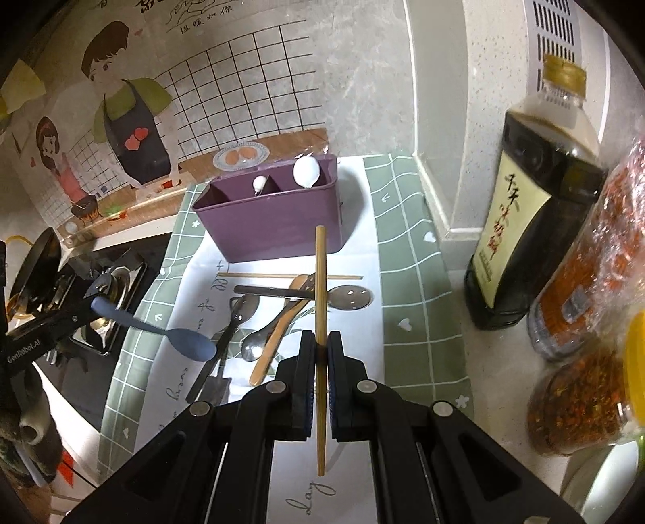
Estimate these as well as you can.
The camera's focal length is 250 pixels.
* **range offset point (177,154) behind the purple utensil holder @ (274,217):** 0.10m
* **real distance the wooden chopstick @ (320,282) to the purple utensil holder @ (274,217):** 0.19m
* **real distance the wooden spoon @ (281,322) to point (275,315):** 0.02m
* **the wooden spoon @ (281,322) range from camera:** 0.28m
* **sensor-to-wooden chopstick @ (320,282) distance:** 0.13m
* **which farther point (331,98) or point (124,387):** point (331,98)
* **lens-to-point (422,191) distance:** 0.31m
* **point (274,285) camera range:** 0.32m
